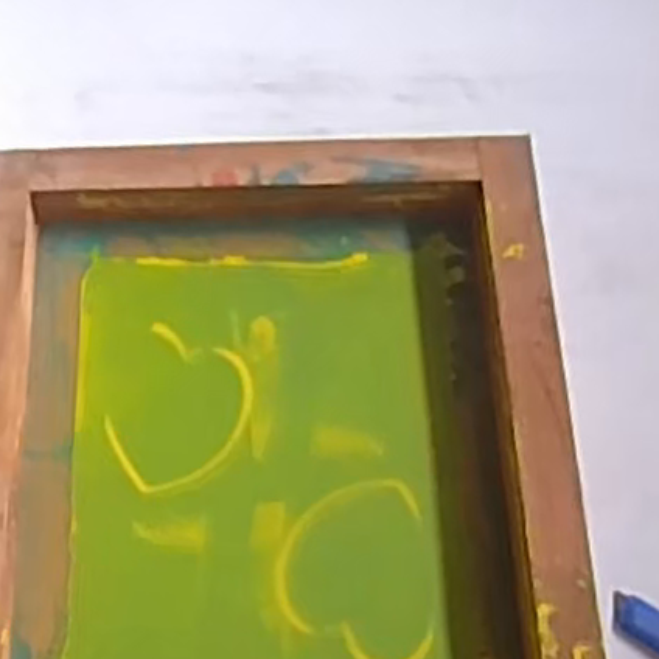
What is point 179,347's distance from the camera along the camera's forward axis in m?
0.729

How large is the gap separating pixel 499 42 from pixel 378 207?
8.65 inches

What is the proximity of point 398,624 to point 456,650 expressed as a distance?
36 millimetres

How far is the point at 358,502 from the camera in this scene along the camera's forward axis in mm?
687

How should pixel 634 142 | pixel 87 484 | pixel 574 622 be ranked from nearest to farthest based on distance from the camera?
1. pixel 574 622
2. pixel 87 484
3. pixel 634 142

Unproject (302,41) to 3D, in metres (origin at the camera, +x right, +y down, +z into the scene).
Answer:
(-0.023, -0.224, 0.870)

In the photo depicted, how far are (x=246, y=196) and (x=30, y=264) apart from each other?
0.153 metres

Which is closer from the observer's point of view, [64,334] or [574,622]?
[574,622]

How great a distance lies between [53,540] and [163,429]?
0.325ft

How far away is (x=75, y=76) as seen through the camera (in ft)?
2.689

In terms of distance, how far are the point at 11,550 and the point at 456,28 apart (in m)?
0.538

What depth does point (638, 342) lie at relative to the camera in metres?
0.743

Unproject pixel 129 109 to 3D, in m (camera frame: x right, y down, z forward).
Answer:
(-0.147, -0.161, 0.804)

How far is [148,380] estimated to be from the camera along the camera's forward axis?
2.357 feet

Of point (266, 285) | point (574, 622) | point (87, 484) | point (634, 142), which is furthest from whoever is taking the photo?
point (634, 142)

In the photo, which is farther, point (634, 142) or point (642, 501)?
point (634, 142)

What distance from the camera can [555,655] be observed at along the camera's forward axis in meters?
0.613

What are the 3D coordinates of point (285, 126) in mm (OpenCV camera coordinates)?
(-33, -146, 803)

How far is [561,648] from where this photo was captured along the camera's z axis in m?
0.614

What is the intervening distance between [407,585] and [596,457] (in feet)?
0.497

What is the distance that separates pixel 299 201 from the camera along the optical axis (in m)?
0.747

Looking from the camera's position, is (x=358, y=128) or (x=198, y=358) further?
(x=358, y=128)

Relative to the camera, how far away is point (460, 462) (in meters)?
0.691
